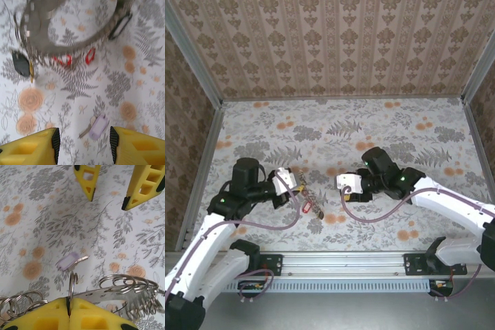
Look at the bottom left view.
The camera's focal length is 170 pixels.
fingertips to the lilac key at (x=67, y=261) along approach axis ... 0.213 meters.
